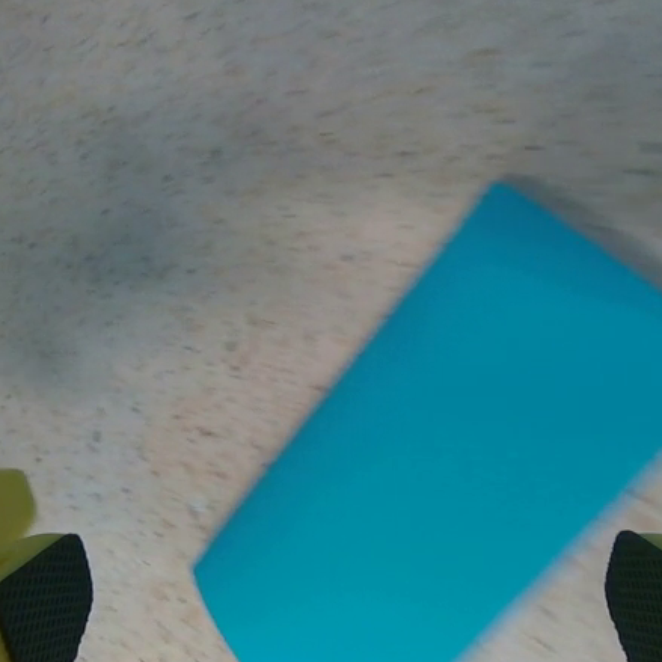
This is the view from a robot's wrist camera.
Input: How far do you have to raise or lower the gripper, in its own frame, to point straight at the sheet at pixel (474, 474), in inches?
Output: It's 2.4 inches down in the gripper's frame.
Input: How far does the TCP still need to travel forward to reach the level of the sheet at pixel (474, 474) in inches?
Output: About 3.8 inches along the axis.
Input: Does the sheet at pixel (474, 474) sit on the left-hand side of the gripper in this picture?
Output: No
